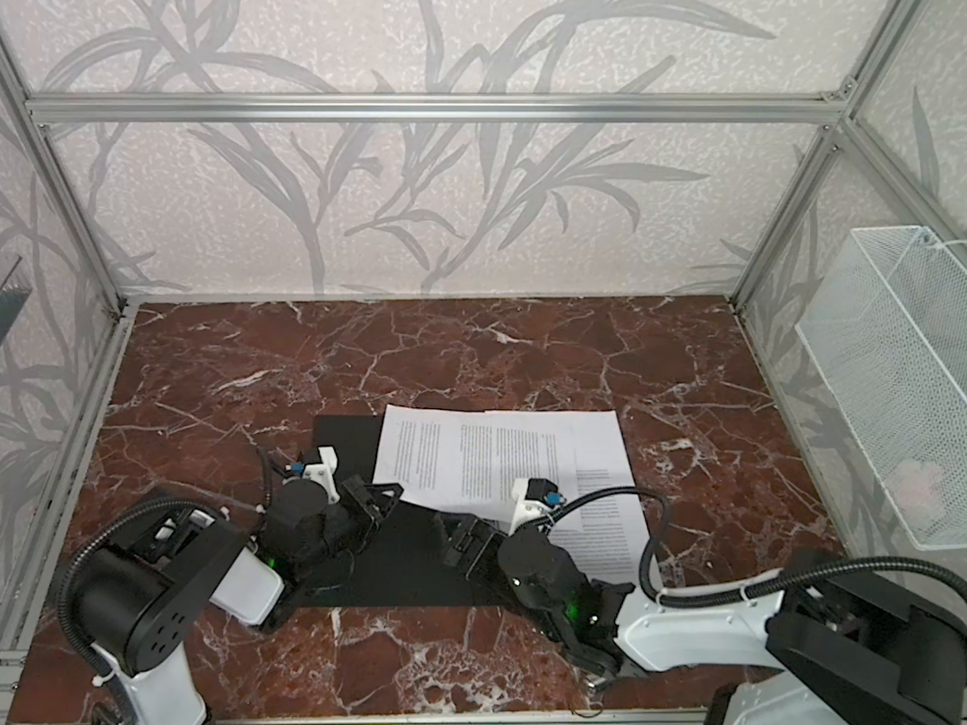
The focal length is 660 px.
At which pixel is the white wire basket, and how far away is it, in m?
(942, 433), 0.806 m
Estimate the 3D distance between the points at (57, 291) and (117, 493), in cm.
36.2
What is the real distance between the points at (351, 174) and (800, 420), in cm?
86.4
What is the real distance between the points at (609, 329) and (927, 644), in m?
0.781
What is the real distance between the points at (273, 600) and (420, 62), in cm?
73.8
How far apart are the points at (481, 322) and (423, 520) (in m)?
0.468
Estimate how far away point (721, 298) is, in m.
1.250
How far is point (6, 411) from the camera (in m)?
0.956
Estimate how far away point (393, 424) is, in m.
1.053
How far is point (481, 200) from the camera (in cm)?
112.5
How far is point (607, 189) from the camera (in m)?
1.108
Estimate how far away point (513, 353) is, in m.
1.166
